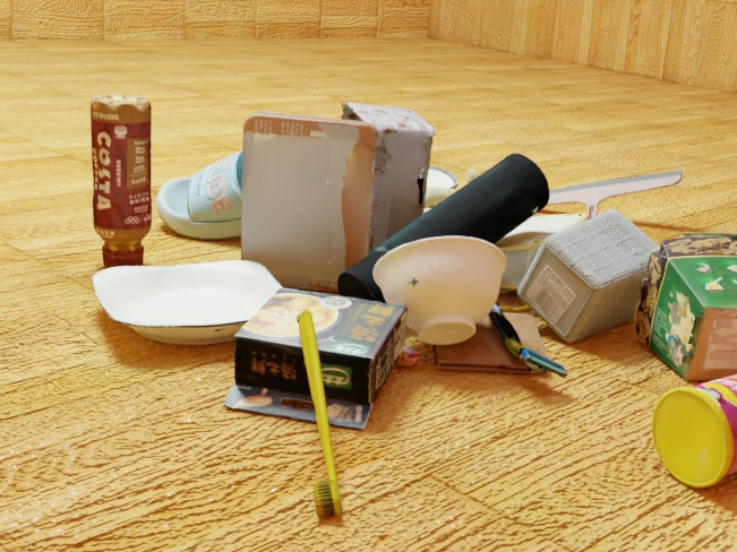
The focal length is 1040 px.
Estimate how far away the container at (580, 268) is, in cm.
101.1
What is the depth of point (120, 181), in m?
1.024
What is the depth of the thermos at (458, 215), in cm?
104.2
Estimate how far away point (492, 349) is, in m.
0.936
